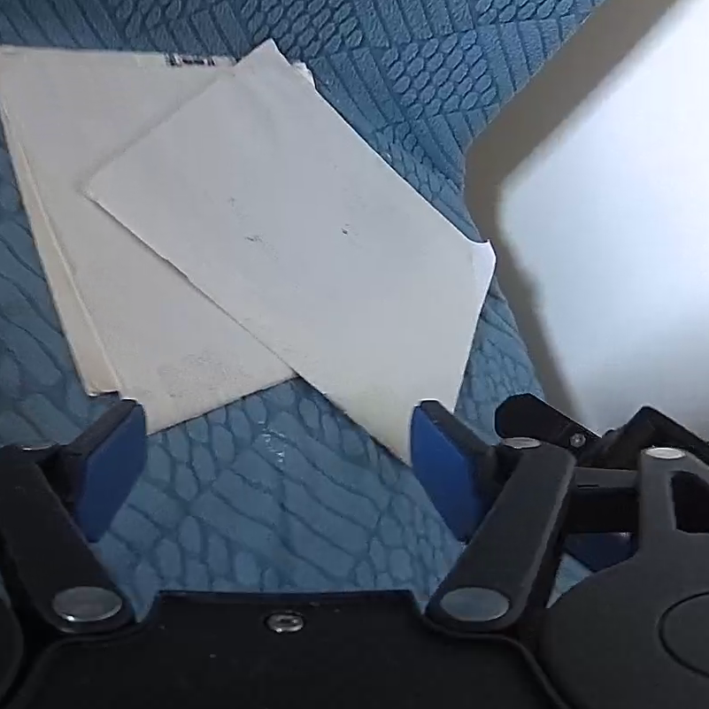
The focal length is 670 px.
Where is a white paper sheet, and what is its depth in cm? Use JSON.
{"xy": [254, 188], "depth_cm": 32.0}
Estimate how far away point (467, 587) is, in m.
0.063
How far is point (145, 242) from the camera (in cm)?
26.9
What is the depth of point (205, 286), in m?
0.274
